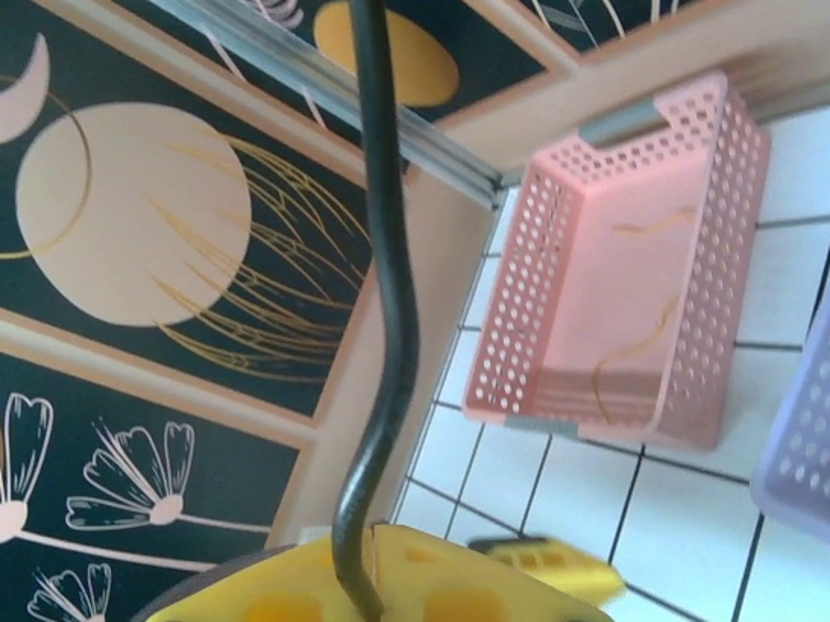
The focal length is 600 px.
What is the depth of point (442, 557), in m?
0.078
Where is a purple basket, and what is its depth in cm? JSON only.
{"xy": [801, 475], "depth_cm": 34.0}
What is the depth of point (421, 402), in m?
0.780
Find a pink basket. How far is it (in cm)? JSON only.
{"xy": [612, 319], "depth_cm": 55.8}
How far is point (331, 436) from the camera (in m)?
0.793
